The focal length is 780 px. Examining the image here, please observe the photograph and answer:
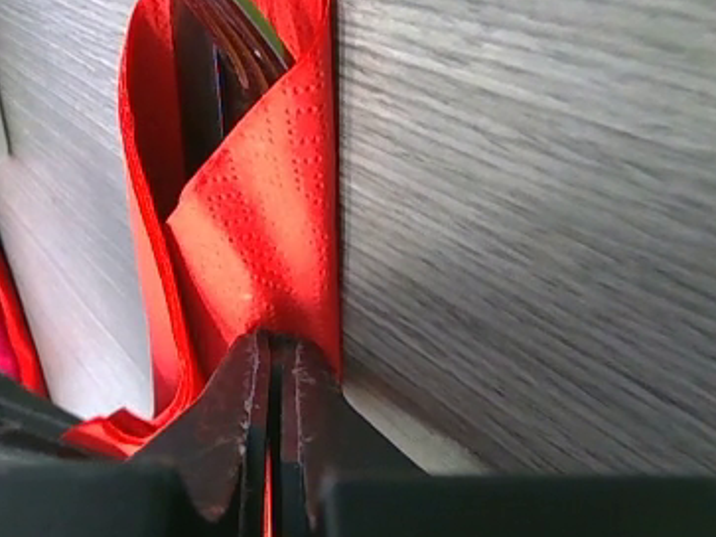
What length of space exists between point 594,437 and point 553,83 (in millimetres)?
44

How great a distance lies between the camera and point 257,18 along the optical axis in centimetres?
11.2

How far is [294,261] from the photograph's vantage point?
0.418ft

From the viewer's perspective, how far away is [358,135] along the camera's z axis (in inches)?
4.47

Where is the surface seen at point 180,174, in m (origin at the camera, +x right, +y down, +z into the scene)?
(-0.034, -0.018, 0.147)

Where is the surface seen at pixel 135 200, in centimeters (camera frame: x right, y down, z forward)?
(-4.2, -1.3, 14.1)

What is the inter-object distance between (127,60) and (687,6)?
9.8cm

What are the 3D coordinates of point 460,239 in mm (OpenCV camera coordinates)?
(13, -4, 104)

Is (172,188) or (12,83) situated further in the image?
(12,83)

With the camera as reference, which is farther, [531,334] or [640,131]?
[531,334]

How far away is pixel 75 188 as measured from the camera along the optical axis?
259 millimetres

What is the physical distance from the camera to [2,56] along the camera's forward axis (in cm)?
27.7

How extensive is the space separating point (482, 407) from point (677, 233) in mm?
46

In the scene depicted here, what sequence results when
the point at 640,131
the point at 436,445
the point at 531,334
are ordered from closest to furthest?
the point at 640,131 < the point at 531,334 < the point at 436,445

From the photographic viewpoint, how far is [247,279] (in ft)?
0.44

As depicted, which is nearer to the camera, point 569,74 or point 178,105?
point 569,74

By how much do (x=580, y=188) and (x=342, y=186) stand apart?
0.153ft

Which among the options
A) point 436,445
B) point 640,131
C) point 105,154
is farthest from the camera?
point 105,154

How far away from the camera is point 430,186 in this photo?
105 mm

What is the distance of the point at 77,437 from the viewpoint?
0.20 meters

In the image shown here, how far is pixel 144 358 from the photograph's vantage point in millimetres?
269

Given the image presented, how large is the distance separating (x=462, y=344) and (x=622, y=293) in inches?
1.23

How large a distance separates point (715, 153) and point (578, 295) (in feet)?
0.08
